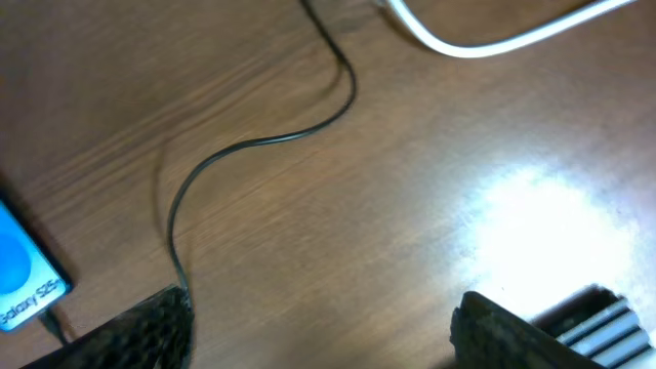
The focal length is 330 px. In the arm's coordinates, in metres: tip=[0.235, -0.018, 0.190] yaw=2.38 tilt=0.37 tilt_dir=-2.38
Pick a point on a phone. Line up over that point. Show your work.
Phone: at (35, 282)
Going straight down, the gripper lands at: (322, 210)
Offset right in the picture ≈ -0.254 m
Offset up in the picture ≈ -0.063 m
Picture right, in the arm's axes = (cos(yaw), sin(yaw)) = (cos(2.38), sin(2.38)) = (-0.724, 0.690)
Picture up, in the arm's axes = (-sin(yaw), cos(yaw)) = (-0.690, -0.724)
Move = offset right * picture right + offset up * picture up = -0.254 * (-0.724, 0.690) + (-0.063) * (-0.690, -0.724) = (0.227, -0.130) m
Target = tip + move = (0.235, -0.018) + (0.227, -0.130) = (0.462, -0.148) m
Distance to move = sqrt(0.227^2 + (-0.130)^2) = 0.262 m
Lined up already (within 0.02 m)? 0.262 >= 0.02, so no
